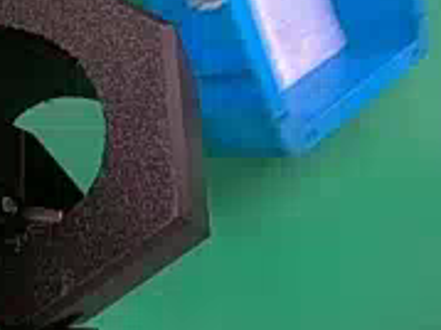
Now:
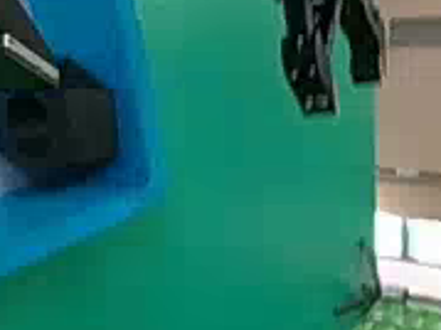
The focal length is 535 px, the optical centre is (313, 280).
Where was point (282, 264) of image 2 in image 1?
out of view
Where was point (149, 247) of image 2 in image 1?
[397, 111]
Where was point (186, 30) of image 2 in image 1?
out of view
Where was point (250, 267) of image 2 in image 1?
out of view
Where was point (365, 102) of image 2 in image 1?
out of view
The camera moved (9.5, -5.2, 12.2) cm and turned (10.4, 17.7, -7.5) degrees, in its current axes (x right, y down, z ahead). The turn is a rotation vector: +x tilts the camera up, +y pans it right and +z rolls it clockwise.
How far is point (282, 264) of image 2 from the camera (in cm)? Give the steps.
Match in image 1: out of view, so can't triangulate
Estimated depth: about 87.0 cm
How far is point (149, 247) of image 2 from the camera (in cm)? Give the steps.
Match in image 1: (397, 111)
Lens distortion: small
Without the rotation = (397, 111) rotated by (-10.4, -17.7, 7.5) degrees = (245, 215)
Shift in x = 245 - 149 = 96 px
Pixels from centre = 245 - 313 = -68 px
Depth = (focal length * move right - pixels from centre * move ahead) / shift = (535 * 9.5 - (-68) * 12.2) / 96 = (5082.5 - (-829.6)) / 96 = 5912.1 / 96 = 61.6 cm
